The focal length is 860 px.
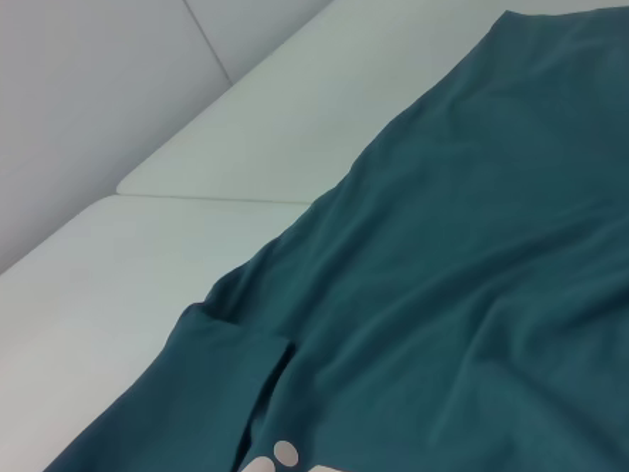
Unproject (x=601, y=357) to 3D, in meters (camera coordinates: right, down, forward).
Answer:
(0.126, 0.053, 0.379)

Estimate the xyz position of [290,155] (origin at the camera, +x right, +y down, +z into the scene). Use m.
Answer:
(-0.021, -0.070, 0.749)

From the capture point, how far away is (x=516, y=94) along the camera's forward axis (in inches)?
24.40

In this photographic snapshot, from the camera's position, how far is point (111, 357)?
23.85 inches

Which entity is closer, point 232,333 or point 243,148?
point 232,333

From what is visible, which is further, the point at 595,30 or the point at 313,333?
the point at 595,30

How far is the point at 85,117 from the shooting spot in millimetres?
924

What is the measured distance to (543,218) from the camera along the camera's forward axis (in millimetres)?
484

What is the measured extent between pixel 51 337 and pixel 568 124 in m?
0.418

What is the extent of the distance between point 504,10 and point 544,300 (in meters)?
0.435

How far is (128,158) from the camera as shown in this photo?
3.156ft

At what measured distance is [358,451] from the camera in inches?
15.92

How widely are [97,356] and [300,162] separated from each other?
0.760 ft

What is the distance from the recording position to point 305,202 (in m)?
0.658

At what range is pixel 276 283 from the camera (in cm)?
56.7

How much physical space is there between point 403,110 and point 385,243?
0.203 m

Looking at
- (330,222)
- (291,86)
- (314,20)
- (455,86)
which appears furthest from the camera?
(314,20)

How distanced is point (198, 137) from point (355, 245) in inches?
15.96

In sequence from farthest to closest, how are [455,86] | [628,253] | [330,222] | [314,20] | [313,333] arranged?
1. [314,20]
2. [455,86]
3. [330,222]
4. [313,333]
5. [628,253]

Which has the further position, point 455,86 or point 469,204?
point 455,86

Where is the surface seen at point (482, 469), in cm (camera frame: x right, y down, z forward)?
(7.0, 9.7, 36.0)

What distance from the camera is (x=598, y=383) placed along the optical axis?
36.8 cm

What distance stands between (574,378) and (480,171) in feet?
0.687
